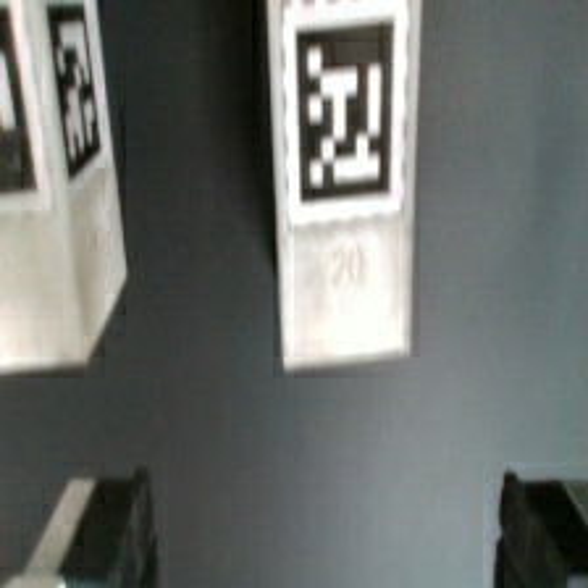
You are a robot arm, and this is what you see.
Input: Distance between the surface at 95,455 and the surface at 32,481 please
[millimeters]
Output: 20 millimeters
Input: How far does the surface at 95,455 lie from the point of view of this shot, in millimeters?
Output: 130 millimeters
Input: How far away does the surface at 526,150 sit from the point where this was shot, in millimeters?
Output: 124 millimeters
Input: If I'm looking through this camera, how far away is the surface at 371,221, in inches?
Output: 3.6 inches
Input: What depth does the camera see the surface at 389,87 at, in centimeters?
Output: 8.6 centimeters
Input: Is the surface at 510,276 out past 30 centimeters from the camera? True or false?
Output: False
